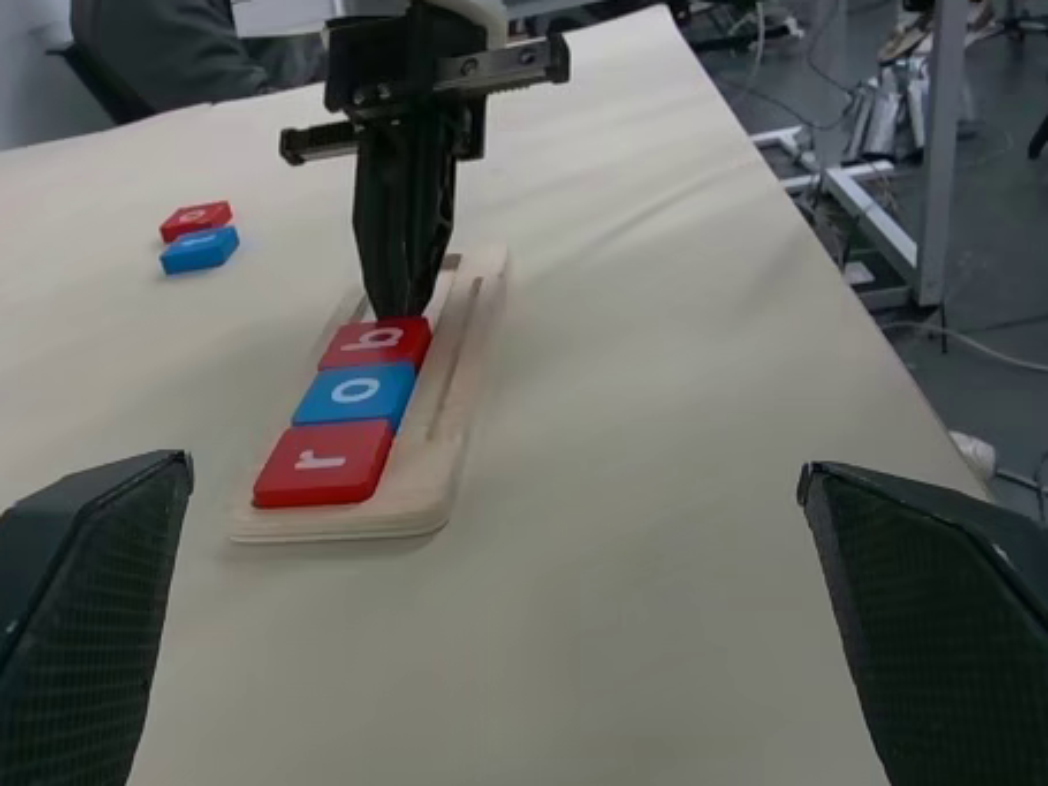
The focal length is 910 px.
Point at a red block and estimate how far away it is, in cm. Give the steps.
Position in the image: (323, 466)
Opposite edges: (263, 468), (385, 460)
Apparent size = sqrt((385 - 263)^2 + (468 - 460)^2) = 122 px
Real size: about 3.0 cm
Distance from the camera = focal length * real size / apparent size = 910 * 3.0 / 122 = 22.4 cm
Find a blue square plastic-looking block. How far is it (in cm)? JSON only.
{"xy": [374, 390], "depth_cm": 24.1}
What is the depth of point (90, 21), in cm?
89.6
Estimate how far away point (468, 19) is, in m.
0.252
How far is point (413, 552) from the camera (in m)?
0.198
